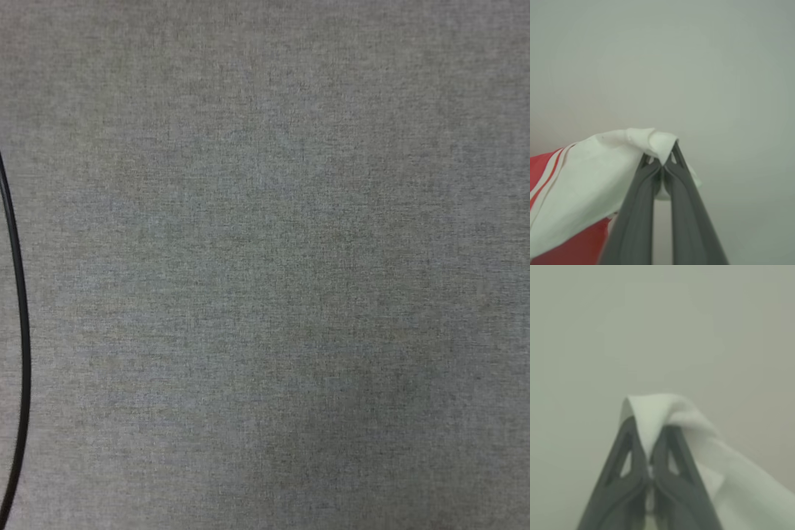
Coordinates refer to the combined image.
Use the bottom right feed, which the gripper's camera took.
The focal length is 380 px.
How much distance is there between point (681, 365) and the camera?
0.961ft

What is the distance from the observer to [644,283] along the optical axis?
11.12 inches

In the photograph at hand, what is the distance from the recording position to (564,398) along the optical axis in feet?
0.916

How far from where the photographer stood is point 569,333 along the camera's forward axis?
0.276m

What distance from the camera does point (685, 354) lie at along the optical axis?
0.293m

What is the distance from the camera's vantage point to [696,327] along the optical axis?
0.293 metres

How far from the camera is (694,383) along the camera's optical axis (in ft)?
0.970

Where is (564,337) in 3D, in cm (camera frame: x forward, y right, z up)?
(27.5, -7.1, 4.3)

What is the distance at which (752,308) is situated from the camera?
0.299 metres

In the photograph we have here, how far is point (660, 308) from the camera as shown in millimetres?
286
